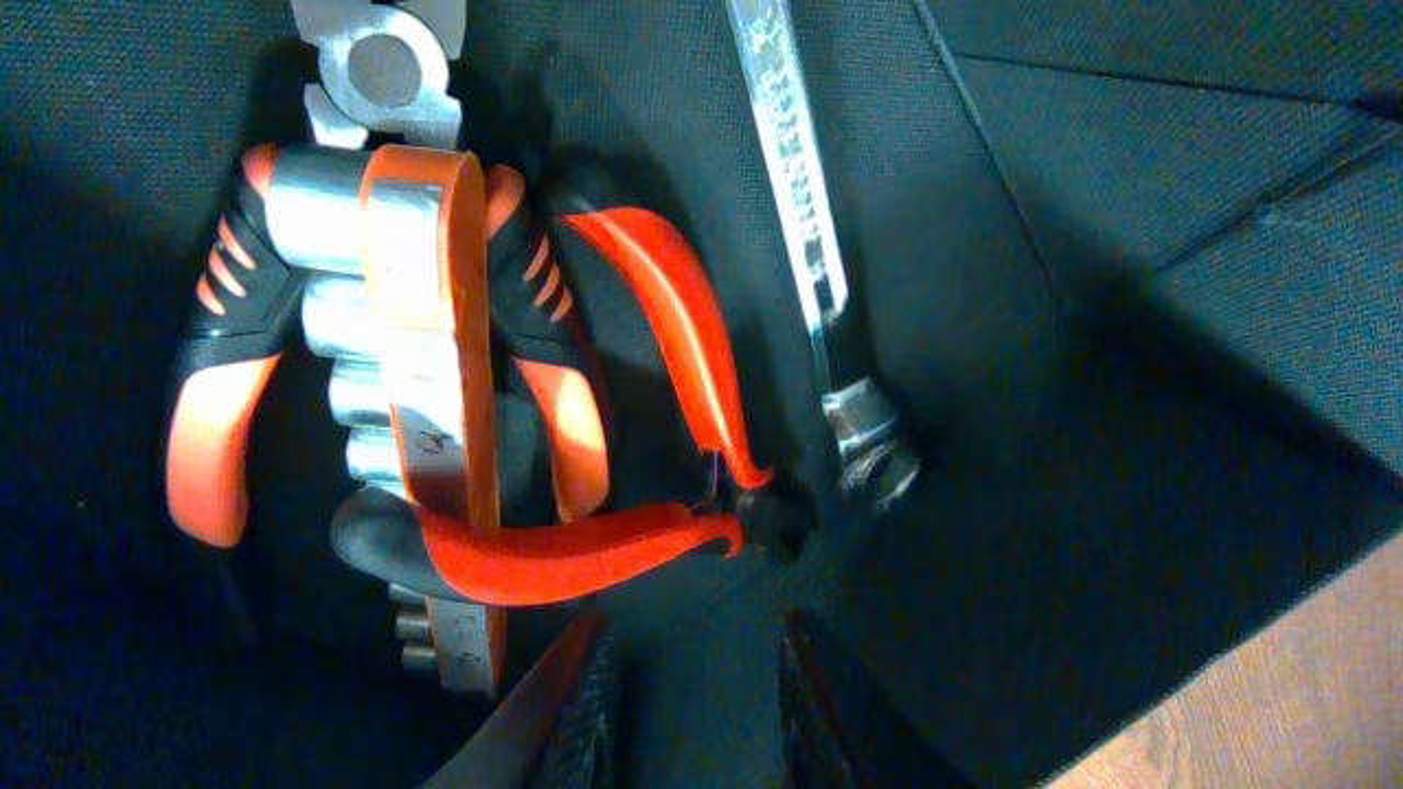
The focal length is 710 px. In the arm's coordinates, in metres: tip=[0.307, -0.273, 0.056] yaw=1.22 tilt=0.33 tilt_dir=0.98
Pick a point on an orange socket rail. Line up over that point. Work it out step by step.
Orange socket rail: pixel (417, 329)
Going straight down, the gripper lands at: (617, 450)
Error right in the picture ≈ -0.028 m
Error up in the picture ≈ 0.037 m
Picture right, in the arm's axes = (cos(yaw), sin(yaw)) = (cos(1.22), sin(1.22)) = (0.344, 0.939)
Picture up, in the arm's axes = (-sin(yaw), cos(yaw)) = (-0.939, 0.344)
Move = error right · picture right + error up · picture up = -0.028 · (0.344, 0.939) + 0.037 · (-0.939, 0.344) = (-0.044, -0.014) m
Goal = tip + move = (0.307, -0.273) + (-0.044, -0.014) = (0.263, -0.287) m
Distance to move = √((-0.044)² + (-0.014)²) = 0.046 m
Already lined up (within 0.02 m)? 0.046 ≥ 0.02, so no
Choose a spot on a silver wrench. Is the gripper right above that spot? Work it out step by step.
Silver wrench: pixel (810, 242)
Going straight down, the gripper lands at: (617, 450)
Error right in the picture ≈ 0.043 m
Error up in the picture ≈ 0.033 m
Picture right, in the arm's axes = (cos(yaw), sin(yaw)) = (cos(1.22), sin(1.22)) = (0.344, 0.939)
Picture up, in the arm's axes = (-sin(yaw), cos(yaw)) = (-0.939, 0.344)
Move = error right · picture right + error up · picture up = 0.043 · (0.344, 0.939) + 0.033 · (-0.939, 0.344) = (-0.016, 0.052) m
Goal = tip + move = (0.307, -0.273) + (-0.016, 0.052) = (0.291, -0.221) m
Distance to move = √((-0.016)² + 0.052²) = 0.054 m
Lined up (within 0.02 m)? 0.054 ≥ 0.02, so no
